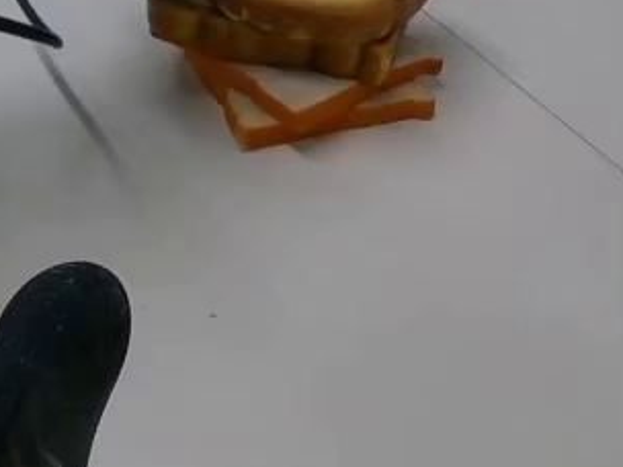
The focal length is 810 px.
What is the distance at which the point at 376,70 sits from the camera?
39.3 cm

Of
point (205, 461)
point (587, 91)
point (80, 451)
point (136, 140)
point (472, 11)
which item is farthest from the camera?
point (472, 11)

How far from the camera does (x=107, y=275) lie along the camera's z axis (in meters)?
0.10

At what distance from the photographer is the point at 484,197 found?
377 mm

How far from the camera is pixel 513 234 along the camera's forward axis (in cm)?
35.7

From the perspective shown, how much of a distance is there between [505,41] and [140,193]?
254 millimetres

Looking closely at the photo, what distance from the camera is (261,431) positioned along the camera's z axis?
0.865ft

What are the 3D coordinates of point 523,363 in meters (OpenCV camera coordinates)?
(0.078, 0.048, 0.296)

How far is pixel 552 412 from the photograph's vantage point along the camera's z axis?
0.912ft

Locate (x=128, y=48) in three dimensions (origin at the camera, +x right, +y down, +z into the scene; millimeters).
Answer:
(-104, -105, 461)

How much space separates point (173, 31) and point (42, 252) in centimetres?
14.6

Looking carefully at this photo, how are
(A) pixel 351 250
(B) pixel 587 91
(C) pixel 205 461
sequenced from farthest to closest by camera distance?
(B) pixel 587 91 → (A) pixel 351 250 → (C) pixel 205 461

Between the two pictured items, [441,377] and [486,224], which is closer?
[441,377]

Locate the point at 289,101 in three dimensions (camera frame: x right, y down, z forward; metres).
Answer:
(-0.010, -0.062, 0.386)

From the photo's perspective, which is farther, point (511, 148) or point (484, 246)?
point (511, 148)

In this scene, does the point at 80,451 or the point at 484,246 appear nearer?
the point at 80,451

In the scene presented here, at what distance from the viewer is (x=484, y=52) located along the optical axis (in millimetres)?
485

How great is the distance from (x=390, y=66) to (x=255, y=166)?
0.09 meters

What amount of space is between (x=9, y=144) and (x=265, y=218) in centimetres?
13.2

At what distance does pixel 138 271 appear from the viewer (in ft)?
1.06

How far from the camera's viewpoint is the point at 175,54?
460 millimetres

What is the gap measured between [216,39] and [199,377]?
19.4 cm

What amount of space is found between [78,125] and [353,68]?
0.14 m
